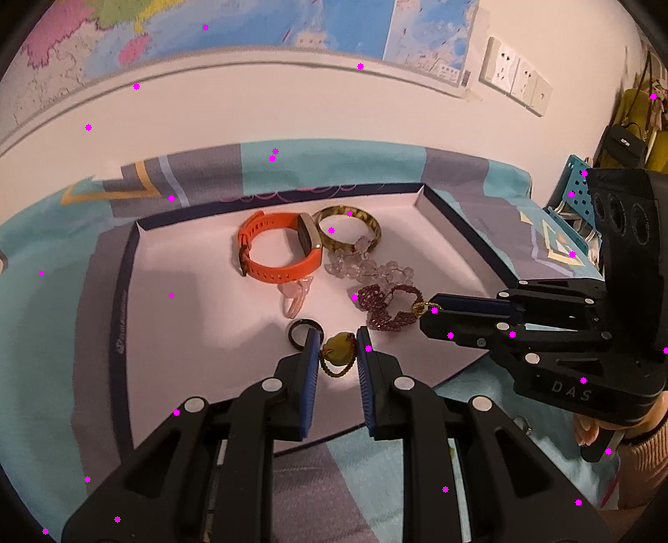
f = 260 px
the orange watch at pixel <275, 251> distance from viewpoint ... 20 centimeters
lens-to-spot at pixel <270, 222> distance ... 21 centimeters
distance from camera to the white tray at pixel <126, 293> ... 13 centimeters
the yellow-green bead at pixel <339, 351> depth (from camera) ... 12 centimeters
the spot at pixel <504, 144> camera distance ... 39 centimeters
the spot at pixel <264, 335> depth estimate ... 15 centimeters
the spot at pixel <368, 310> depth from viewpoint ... 18 centimeters
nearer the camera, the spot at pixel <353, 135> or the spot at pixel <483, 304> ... the spot at pixel <483, 304>
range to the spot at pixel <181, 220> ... 19 centimeters
